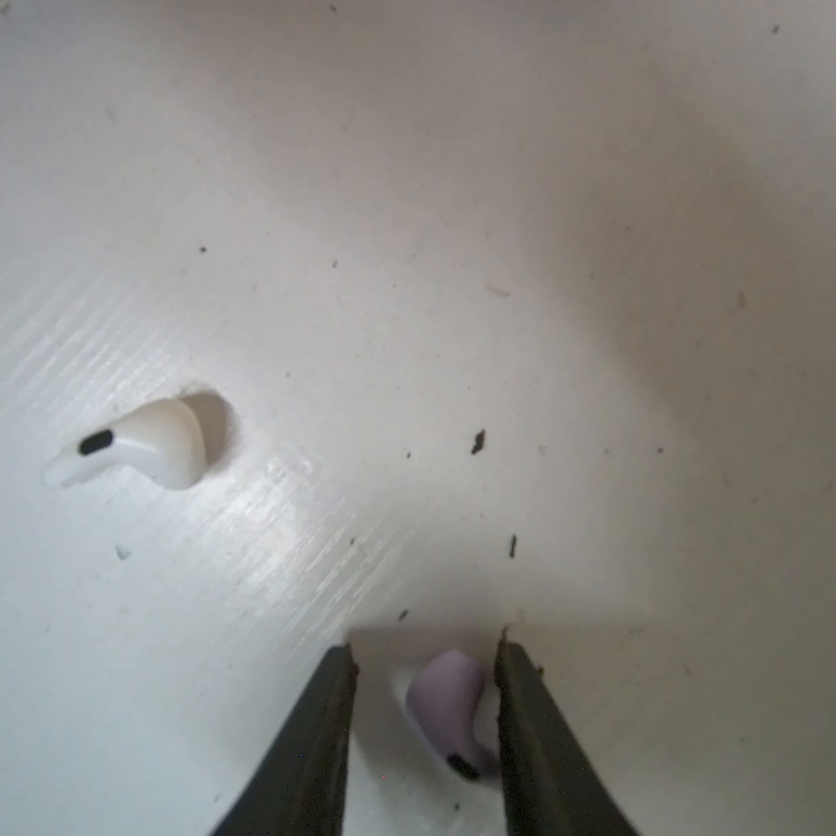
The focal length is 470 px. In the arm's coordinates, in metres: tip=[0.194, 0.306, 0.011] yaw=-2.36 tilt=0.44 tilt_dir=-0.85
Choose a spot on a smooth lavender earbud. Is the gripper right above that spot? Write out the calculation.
Smooth lavender earbud: at (449, 706)
Spot straight below the gripper: (419, 668)
Gap right in the picture: about 0.006 m
Gap up in the picture: about -0.006 m
Picture right, in the arm's axes = (cos(yaw), sin(yaw)) = (cos(-2.36), sin(-2.36)) = (-0.710, -0.704)
Picture up, in the arm's axes = (-sin(yaw), cos(yaw)) = (0.704, -0.710)
Move = gap right * picture right + gap up * picture up = 0.006 * (-0.710, -0.704) + (-0.006) * (0.704, -0.710) = (-0.008, 0.000) m
Target = tip + move = (0.194, 0.306) + (-0.008, 0.000) = (0.186, 0.306) m
Distance to move = sqrt((-0.008)^2 + 0.000^2) = 0.008 m
Lined up (within 0.02 m)? 0.008 < 0.02, so yes
